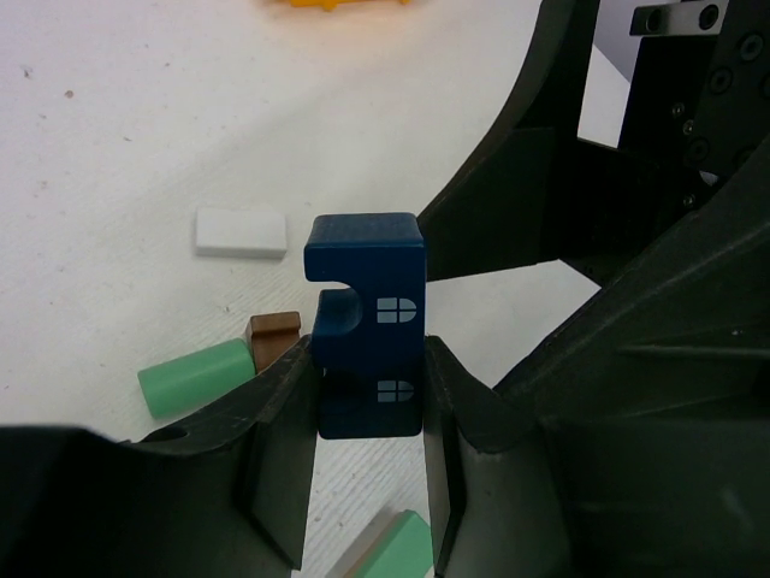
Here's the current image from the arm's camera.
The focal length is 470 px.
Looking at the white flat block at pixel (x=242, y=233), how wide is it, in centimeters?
around 3.3 centimeters

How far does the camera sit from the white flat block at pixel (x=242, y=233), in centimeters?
around 31.5 centimeters

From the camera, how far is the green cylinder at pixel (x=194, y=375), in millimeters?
around 260 millimeters

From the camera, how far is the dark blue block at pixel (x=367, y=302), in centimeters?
around 11.8 centimeters

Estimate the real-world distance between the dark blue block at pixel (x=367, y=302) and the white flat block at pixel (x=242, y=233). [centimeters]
around 22.3 centimeters

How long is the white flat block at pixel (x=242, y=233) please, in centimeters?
around 6.1 centimeters

